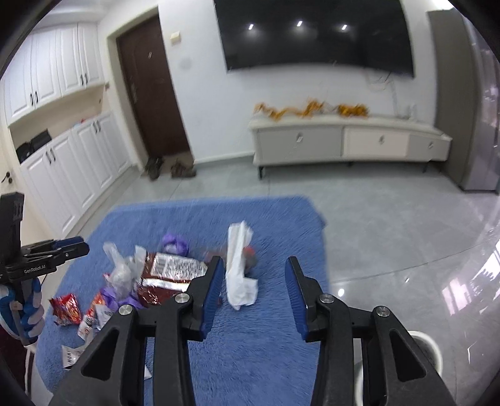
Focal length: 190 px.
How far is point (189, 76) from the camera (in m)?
1.176
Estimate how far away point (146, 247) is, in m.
0.340
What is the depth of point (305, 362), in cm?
16.2
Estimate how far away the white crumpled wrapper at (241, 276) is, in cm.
24.5
